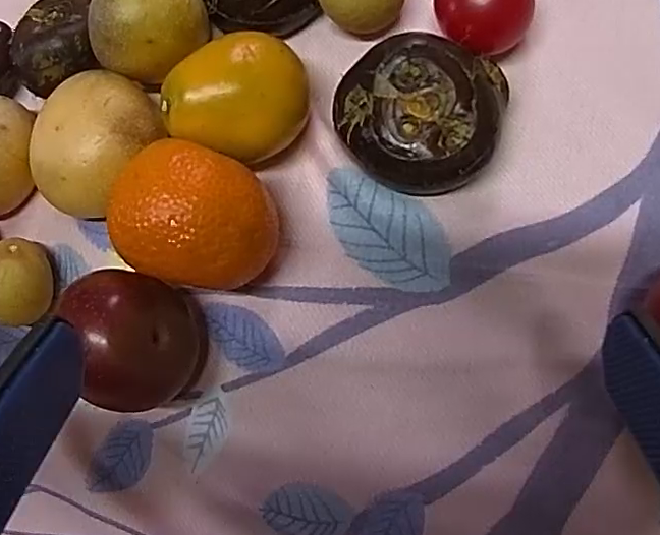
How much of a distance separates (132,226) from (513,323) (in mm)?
102

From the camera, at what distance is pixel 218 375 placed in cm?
17.5

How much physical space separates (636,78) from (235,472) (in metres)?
0.165

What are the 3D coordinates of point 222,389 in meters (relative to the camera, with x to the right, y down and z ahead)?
(-0.030, 0.035, 0.175)

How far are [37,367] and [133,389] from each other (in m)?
0.055

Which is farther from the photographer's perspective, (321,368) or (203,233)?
(321,368)

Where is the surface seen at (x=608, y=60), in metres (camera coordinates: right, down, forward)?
(0.087, -0.061, 0.172)

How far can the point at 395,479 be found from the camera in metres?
0.160

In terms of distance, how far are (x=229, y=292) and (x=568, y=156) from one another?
0.346 feet

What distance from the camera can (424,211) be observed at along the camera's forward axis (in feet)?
0.572

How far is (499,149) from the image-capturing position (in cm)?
17.4

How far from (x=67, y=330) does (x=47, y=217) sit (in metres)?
0.103

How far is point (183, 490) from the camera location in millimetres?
169

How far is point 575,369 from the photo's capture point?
0.517ft

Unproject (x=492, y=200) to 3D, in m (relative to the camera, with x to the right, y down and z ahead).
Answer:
(0.046, -0.018, 0.171)

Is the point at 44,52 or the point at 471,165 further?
the point at 44,52

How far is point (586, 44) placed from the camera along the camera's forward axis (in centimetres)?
17.4

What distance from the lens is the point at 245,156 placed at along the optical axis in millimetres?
168

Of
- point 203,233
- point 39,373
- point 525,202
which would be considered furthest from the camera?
point 525,202

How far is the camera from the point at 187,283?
0.517 ft

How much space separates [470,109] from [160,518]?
0.143m

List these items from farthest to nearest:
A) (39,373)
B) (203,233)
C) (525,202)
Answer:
(525,202)
(203,233)
(39,373)
